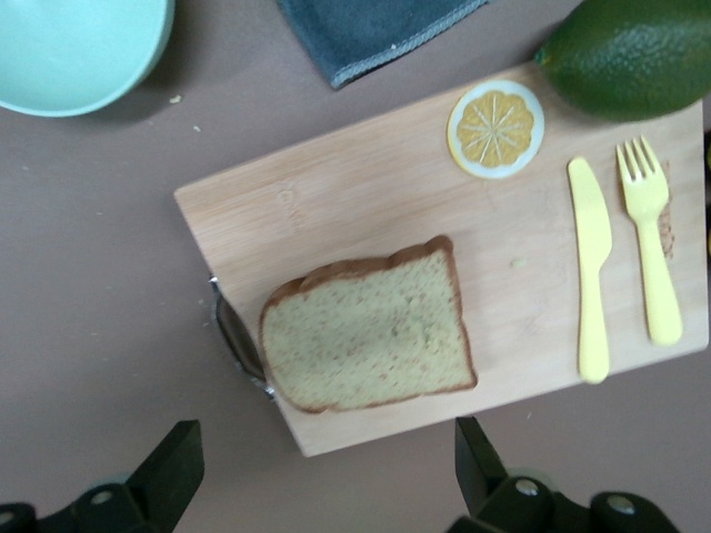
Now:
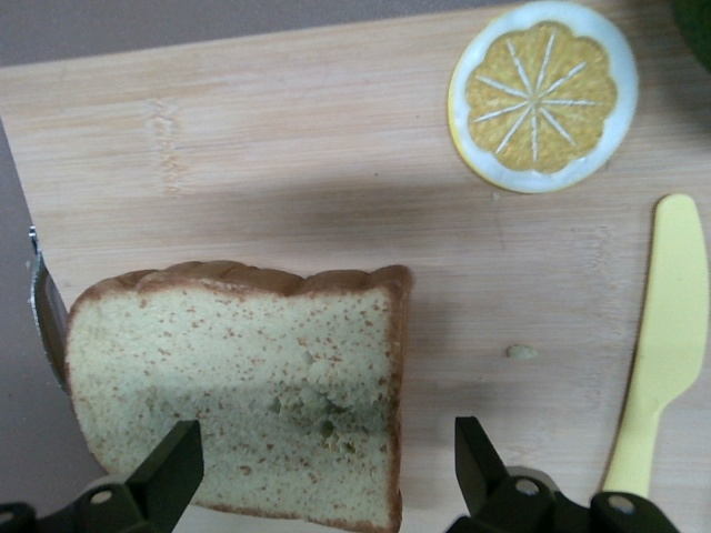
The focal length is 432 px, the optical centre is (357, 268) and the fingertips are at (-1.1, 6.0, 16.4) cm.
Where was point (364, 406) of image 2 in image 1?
[443, 317]
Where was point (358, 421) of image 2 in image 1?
[442, 326]
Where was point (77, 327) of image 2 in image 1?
[266, 324]
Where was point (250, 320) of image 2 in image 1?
[370, 289]
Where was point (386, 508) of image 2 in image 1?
[468, 371]
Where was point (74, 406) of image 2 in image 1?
[272, 373]
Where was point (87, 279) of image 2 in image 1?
[254, 297]
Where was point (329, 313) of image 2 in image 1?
[414, 271]
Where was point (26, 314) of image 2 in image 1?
[204, 334]
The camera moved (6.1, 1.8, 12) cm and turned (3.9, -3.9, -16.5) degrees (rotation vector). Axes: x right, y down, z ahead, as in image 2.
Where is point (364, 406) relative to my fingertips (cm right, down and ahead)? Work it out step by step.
Match in image 1: (443, 317)
Lens distortion: small
With the camera's turn undone = (443, 317) rotated by (-3.9, 3.9, 16.5) degrees = (453, 375)
Parallax in x = 453 - 364 = 89 px
Pixels from centre = 453 - 357 = 96 px
Depth = (focal length × move right - pixels from centre × move ahead) / parallax = (432 × 6.1 - 96 × 12) / 89 = (2635.2 - 1152) / 89 = 1483.2 / 89 = 16.7 cm
Right of the camera = (x - centre x) × depth / focal length = (364 - 357) × 16.7 / 432 = 0.3 cm
Down from the camera = (y - centre y) × depth / focal length = (406 - 268) × 16.7 / 432 = 5.3 cm
Offset = (right, down, depth) - fingertips = (0.3, 5.3, 16.7) - (-1.1, 6.0, 16.4) = (1.4, -0.7, 0.3) cm
Between the fingers? yes
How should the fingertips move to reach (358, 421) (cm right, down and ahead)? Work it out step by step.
Match in image 1: (442, 326)
Lens distortion: small
With the camera's turn undone = (442, 326) rotated by (-3.9, 3.9, 16.5) degrees = (449, 384)
Parallax in x = 449 - 358 = 91 px
Pixels from centre = 449 - 357 = 92 px
Depth = (focal length × move right - pixels from centre × move ahead) / parallax = (432 × 6.1 - 92 × 12) / 91 = (2635.2 - 1104) / 91 = 1531.2 / 91 = 16.8 cm
Right of the camera = (x - centre x) × depth / focal length = (358 - 357) × 16.8 / 432 = 0.0 cm
Down from the camera = (y - centre y) × depth / focal length = (421 - 268) × 16.8 / 432 = 6.0 cm
Offset = (right, down, depth) - fingertips = (0.0, 6.0, 16.8) - (-1.1, 6.0, 16.4) = (1.1, 0.0, 0.4) cm
Between the fingers? maybe
